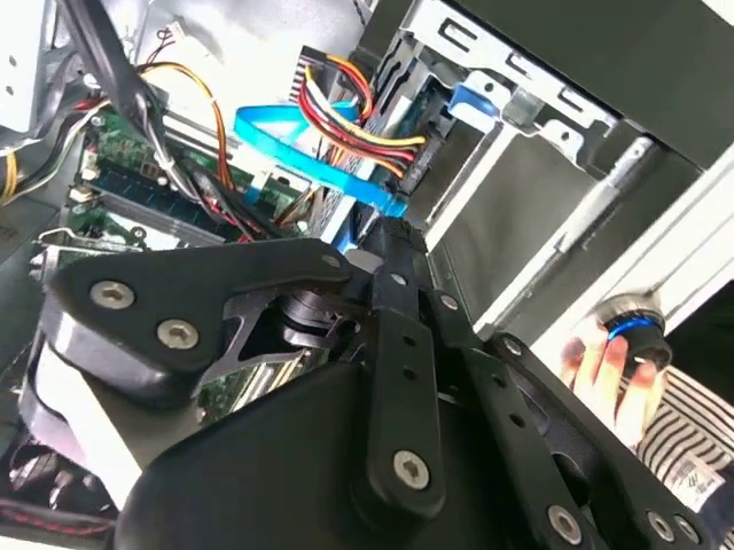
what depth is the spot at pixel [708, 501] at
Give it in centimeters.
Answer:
Roughly 57.7 cm
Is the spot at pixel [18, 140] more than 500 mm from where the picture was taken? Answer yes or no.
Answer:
No
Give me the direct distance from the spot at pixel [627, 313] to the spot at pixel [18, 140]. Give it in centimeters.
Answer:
Roughly 45.9 cm
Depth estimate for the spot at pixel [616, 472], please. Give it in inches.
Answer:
Roughly 3.5 in
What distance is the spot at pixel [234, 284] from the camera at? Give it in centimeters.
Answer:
Roughly 8.7 cm
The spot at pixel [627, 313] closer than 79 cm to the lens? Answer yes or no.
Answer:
Yes
